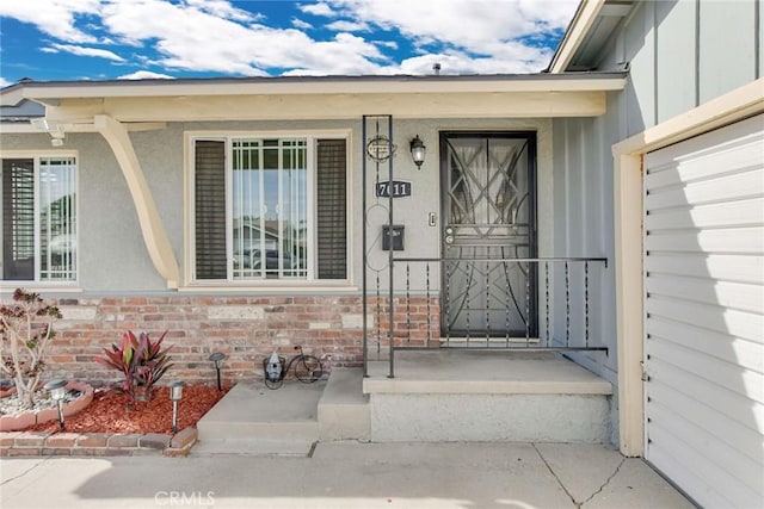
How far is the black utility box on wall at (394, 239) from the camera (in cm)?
464.5
